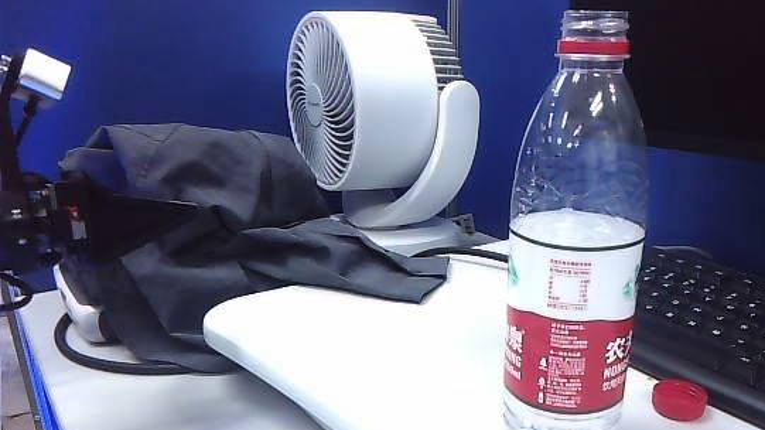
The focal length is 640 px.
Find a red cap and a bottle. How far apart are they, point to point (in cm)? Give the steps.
Red cap: pixel (680, 399), depth ~ 39.5 cm
Bottle: pixel (580, 187), depth ~ 28.8 cm
Gap across the image ~ 13.8 cm
Depth gap = 39.5 - 28.8 = 10.7 cm
Straight-line distance = sqrt(gap across the image**2 + depth gap**2) = sqrt(13.8**2 + 10.7**2) = 17.5 cm
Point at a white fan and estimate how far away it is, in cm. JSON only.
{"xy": [382, 105], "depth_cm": 67.2}
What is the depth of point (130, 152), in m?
0.558
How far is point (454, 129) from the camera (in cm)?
71.1
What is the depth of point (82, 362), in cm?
55.7
